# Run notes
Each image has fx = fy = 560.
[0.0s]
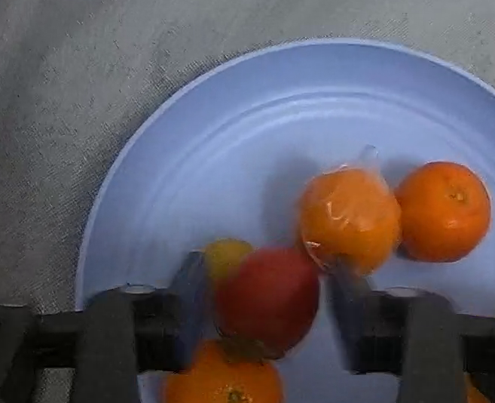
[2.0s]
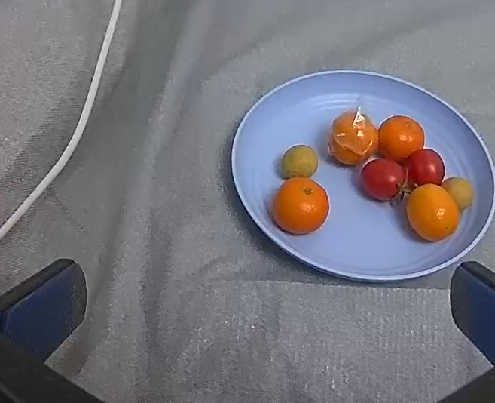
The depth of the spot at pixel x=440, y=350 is 33.0 centimetres.
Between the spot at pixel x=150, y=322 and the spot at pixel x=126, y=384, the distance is 4.4 centimetres.
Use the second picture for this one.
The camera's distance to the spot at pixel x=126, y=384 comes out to 32.2 centimetres.
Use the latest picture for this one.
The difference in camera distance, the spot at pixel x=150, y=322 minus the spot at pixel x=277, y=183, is -6.3 centimetres.
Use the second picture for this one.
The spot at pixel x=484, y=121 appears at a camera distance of 45.8 centimetres.
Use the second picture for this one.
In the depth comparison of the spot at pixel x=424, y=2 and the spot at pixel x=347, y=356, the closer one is the spot at pixel x=347, y=356.
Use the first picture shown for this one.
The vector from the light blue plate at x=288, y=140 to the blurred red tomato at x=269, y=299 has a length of 8.7 centimetres.
